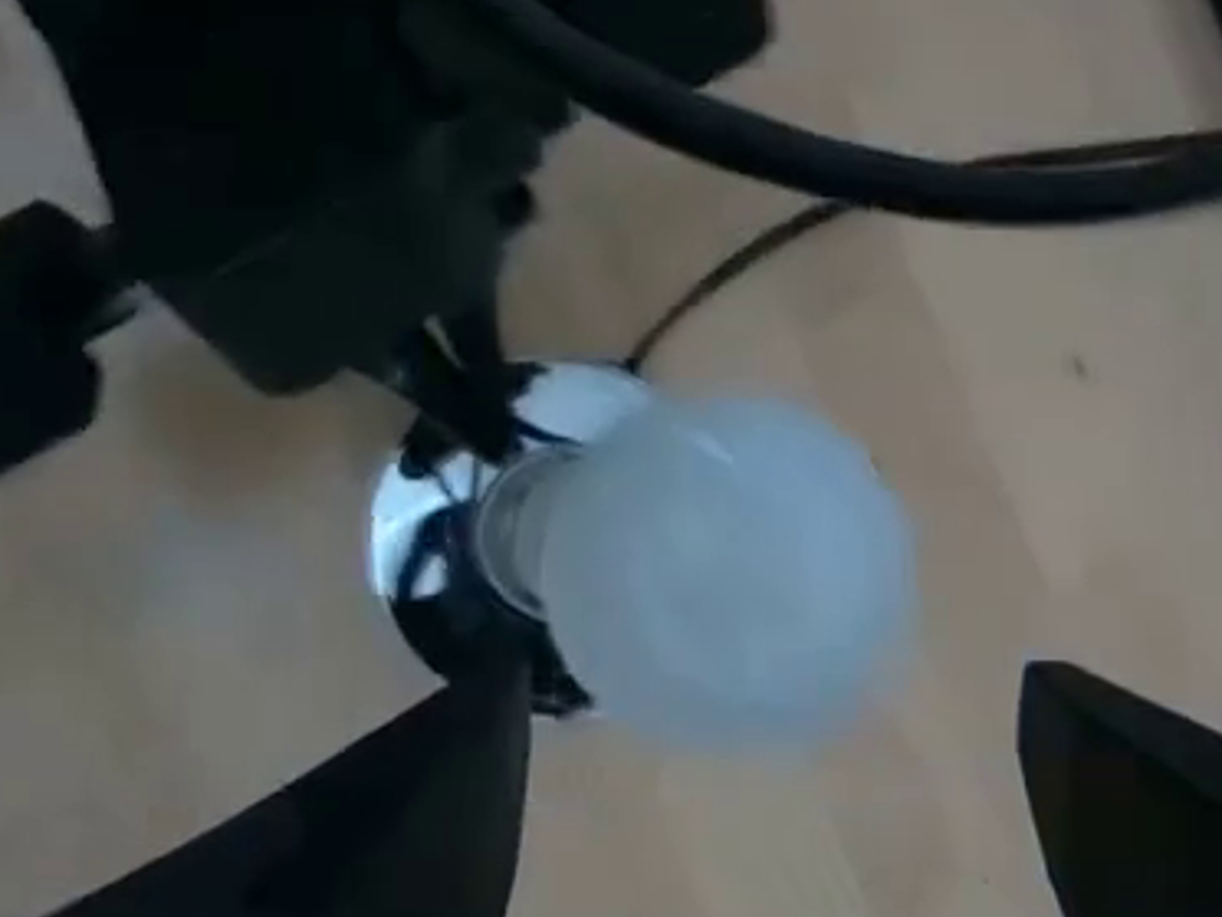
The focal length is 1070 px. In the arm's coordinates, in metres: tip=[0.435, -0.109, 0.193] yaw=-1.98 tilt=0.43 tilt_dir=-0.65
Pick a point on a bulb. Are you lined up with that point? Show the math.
Bulb: pixel (714, 557)
Where the gripper would land: (703, 652)
Offset right in the picture ≈ 0.002 m
Offset up in the picture ≈ 0.014 m
Picture right, in the arm's axes = (cos(yaw), sin(yaw)) = (cos(-1.98), sin(-1.98)) = (-0.398, -0.917)
Picture up, in the arm's axes = (-sin(yaw), cos(yaw)) = (0.917, -0.398)
Move = offset right · picture right + offset up · picture up = 0.002 · (-0.398, -0.917) + 0.014 · (0.917, -0.398) = (0.012, -0.007) m
New position = tip + move = (0.435, -0.109) + (0.012, -0.007) = (0.447, -0.116) m
Distance to move = √(0.012² + (-0.007)²) = 0.014 m
Lined up (within 0.02 m)? 0.014 < 0.02, so yes
